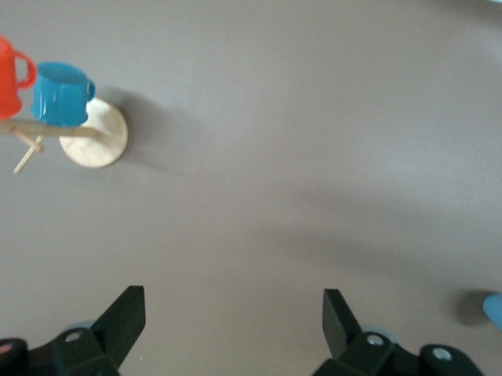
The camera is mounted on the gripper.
From the wrist camera, does the teal mug at column 61, row 95 show up left or right of the gripper?
A. left
B. right

A

How far away does the teal mug at column 61, row 95 sit from the point where this was shot?
A. 2.34 m
B. 0.43 m
C. 0.75 m
D. 1.32 m

B

Homework: in the wrist camera image, how far above or below the gripper axis is the teal mug at column 61, row 95?
A. 0.17 m down
B. 0.17 m up

B

